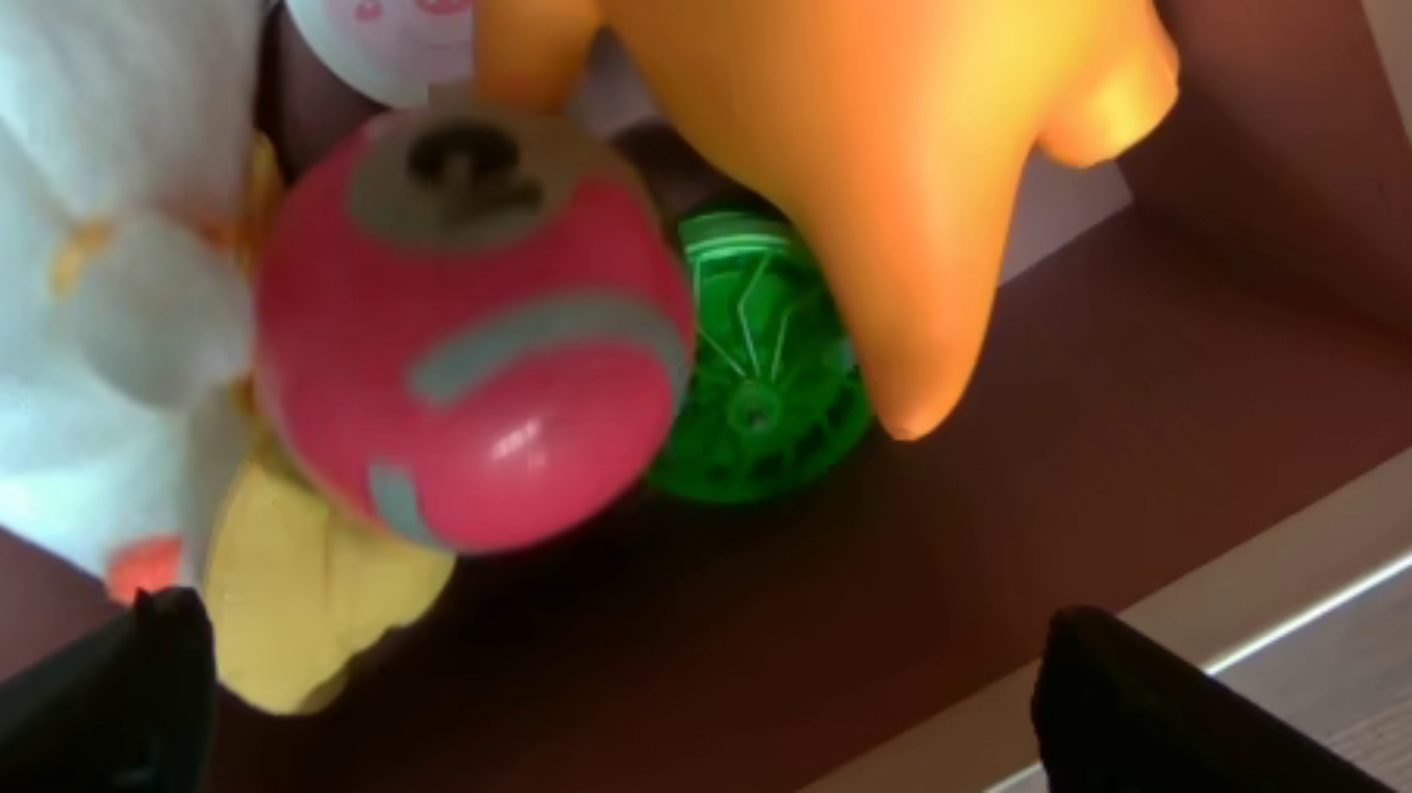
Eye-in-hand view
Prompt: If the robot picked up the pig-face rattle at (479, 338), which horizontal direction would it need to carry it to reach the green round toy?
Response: right

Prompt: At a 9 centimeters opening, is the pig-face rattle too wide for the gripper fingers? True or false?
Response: False.

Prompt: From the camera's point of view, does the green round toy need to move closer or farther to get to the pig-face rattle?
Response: closer

